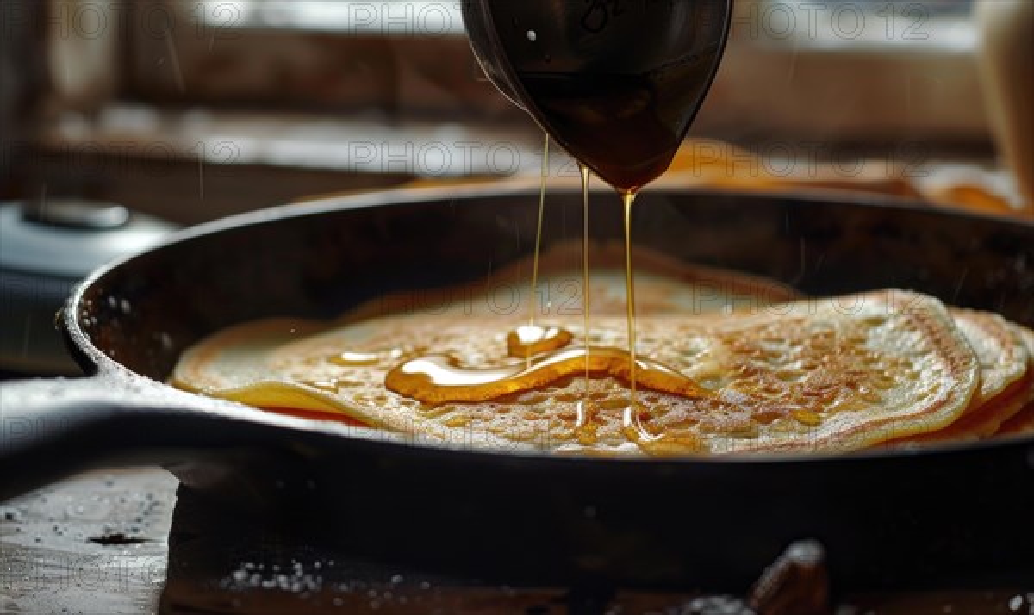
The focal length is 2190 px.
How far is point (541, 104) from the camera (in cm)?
49.0
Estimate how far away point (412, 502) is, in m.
0.429
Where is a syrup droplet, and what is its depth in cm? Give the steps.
Location: (536, 340)
Edges: (507, 343), (573, 336)
Size in pixels = sqrt((573 - 507)**2 + (343 - 336)**2) = 66 px
Actual size ~ 1.7 cm
Distance = focal length * actual size / size in pixels = 2190 * 1.7 / 66 = 56.4 cm
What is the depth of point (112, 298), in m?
0.556
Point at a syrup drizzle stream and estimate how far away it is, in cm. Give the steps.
Location: (585, 402)
Edges: (585, 436), (588, 167)
Size in pixels = sqrt((588 - 585)**2 + (436 - 167)**2) = 269 px
Actual size ~ 6.2 cm
Distance = focal length * actual size / size in pixels = 2190 * 6.2 / 269 = 50.5 cm
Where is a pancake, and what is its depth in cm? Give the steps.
Location: (566, 410)
Edges: (173, 376), (972, 376)
Size in pixels = 972 - 173 = 799 px
Actual size ~ 19.8 cm
Distance = focal length * actual size / size in pixels = 2190 * 19.8 / 799 = 54.3 cm
